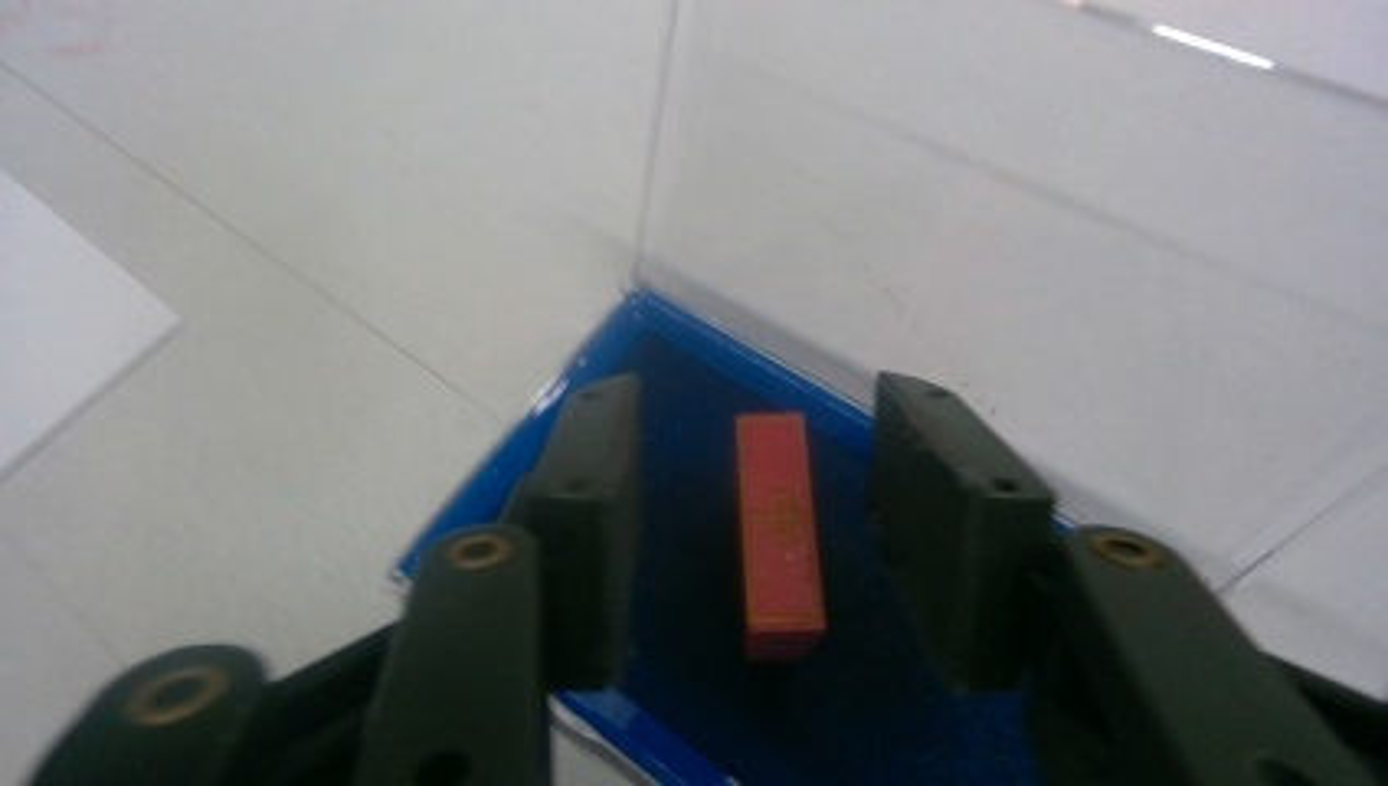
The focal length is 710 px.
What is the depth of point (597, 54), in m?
0.236
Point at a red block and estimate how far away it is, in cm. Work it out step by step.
Position in the image: (784, 591)
Endpoints: (740, 539), (816, 535)
Apparent span = sqrt((816 - 740)^2 + (539 - 535)^2) = 76 px
Actual span ≈ 1.1 cm
Distance = focal length * actual span / apparent span = 710 * 1.1 / 76 = 10.3 cm
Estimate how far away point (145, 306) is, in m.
0.199
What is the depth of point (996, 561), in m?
0.072
